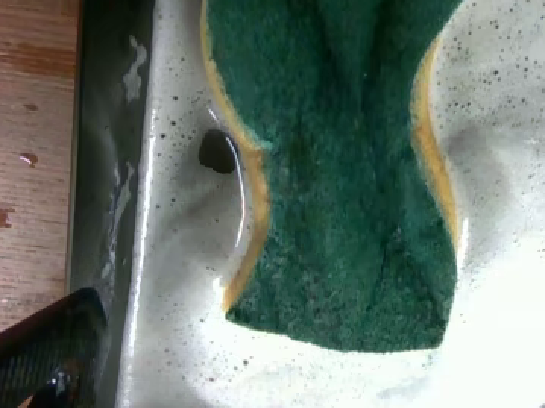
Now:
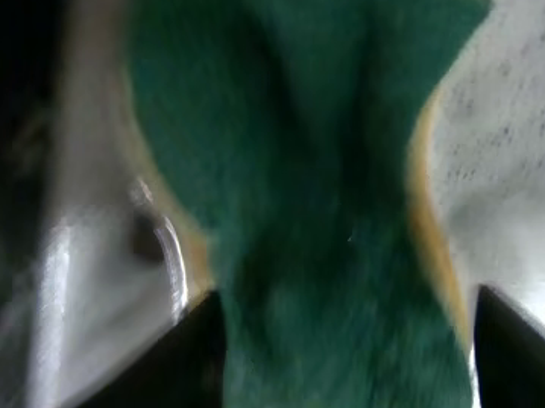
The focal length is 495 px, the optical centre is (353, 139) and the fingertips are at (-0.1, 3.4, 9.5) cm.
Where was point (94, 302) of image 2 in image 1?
[178, 198]
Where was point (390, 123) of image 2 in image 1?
[401, 63]
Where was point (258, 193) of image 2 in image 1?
[301, 114]
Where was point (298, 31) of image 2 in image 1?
out of view
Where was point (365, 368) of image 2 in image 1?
[378, 246]
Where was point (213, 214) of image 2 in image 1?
[267, 129]
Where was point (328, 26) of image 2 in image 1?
out of view
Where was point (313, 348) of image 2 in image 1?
[339, 228]
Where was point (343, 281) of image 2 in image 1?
[363, 179]
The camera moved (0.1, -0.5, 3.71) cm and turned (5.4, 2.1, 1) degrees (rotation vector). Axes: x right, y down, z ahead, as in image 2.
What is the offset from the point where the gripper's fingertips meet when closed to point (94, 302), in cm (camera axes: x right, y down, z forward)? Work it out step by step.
Same point in image 1: (178, 198)
Lens distortion: small
Without the rotation = (178, 198) rotated by (-5.4, -2.1, -1) degrees = (156, 250)
Disparity in x = 156 - 94 = 62 px
Pixels from centre = 156 - 353 = -197 px
Depth = (focal length * move right - pixels from centre * move ahead) / disparity = (495 * 0.1 - (-197) * 3.71) / 62 = (49.5 - (-730.87)) / 62 = 780.37 / 62 = 12.6 cm
Right of the camera = (x - centre x) * depth / focal length = (94 - 353) * 12.6 / 495 = -6.6 cm
Down from the camera = (y - centre y) * depth / focal length = (302 - 139) * 12.6 / 495 = 4.1 cm
Offset = (right, down, depth) - fingertips = (-6.6, 4.1, 12.6) - (-0.1, 3.4, 9.5) = (-6.5, 0.7, 3.1) cm
Would the fingertips close on that exact spot? no
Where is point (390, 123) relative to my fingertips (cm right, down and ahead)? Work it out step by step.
Same point in image 1: (401, 63)
Lens distortion: small
Without the rotation = (401, 63) rotated by (-5.4, -2.1, -1) degrees = (381, 110)
Disparity in y = 110 - 123 = -13 px
Pixels from centre = 110 - 139 = -29 px
Depth = (focal length * move down - pixels from centre * move ahead) / disparity = (495 * (-0.5) - (-29) * 3.71) / (-13) = (-247.5 - (-107.59)) / (-13) = -139.91 / (-13) = 10.8 cm
Right of the camera = (x - centre x) * depth / focal length = (390 - 353) * 10.8 / 495 = 0.8 cm
Down from the camera = (y - centre y) * depth / focal length = (123 - 139) * 10.8 / 495 = -0.3 cm
Offset = (right, down, depth) - fingertips = (0.8, -0.3, 10.8) - (-0.1, 3.4, 9.5) = (0.9, -3.7, 1.3) cm
Would the fingertips close on that exact spot? no
